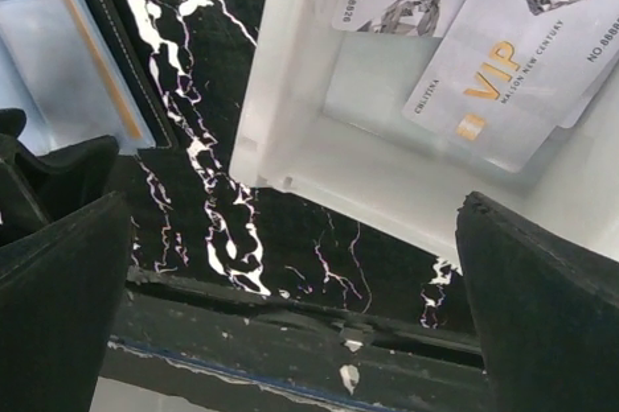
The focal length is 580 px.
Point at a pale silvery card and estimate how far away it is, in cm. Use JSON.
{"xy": [527, 49], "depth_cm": 20.9}
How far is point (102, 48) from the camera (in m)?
0.290
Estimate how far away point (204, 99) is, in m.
0.290
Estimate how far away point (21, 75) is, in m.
0.315
